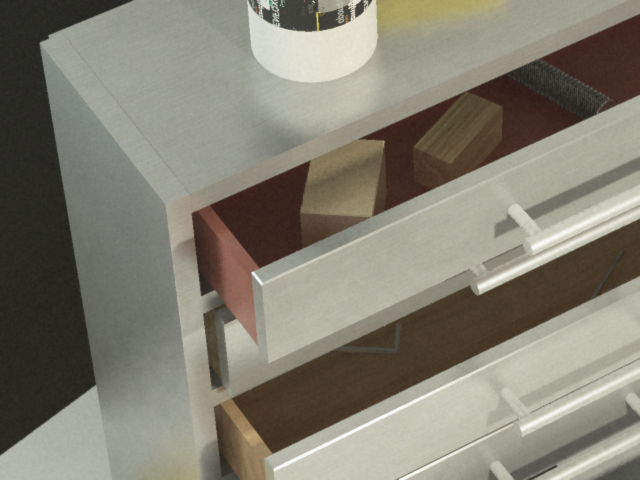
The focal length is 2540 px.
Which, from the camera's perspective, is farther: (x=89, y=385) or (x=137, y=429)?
(x=89, y=385)

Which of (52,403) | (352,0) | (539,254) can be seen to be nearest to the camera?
(352,0)

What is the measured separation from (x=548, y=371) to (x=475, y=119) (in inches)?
7.31

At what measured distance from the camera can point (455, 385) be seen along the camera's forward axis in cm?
158.5

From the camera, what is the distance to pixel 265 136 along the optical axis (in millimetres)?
1467

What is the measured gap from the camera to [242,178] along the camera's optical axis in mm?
1452

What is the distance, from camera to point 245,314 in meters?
1.468

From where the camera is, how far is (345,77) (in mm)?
1498

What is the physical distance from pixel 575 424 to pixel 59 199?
47.9cm

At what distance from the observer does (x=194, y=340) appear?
152.2 centimetres

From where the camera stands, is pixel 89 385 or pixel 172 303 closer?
pixel 172 303

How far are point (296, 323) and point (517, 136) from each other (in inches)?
8.56

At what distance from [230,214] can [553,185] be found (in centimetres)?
19.8

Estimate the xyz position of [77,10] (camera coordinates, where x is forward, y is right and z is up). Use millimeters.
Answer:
(1863, -178, 168)

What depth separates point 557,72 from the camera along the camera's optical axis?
5.192 ft

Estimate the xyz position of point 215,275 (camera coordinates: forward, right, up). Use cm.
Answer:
(149.0, -6.1, -2.1)

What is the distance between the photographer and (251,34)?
150.6 cm
